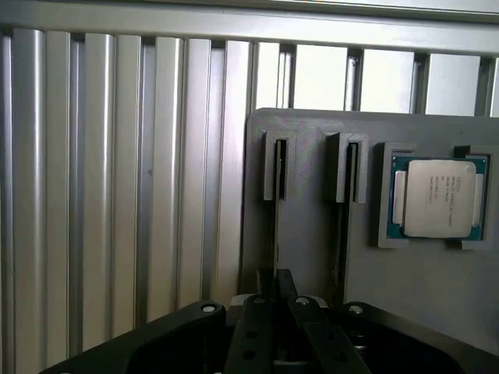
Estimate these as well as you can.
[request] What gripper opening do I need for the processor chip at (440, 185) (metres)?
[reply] Around 0.038 m across.
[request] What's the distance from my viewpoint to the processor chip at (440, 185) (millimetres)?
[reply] Depth: 162 mm.
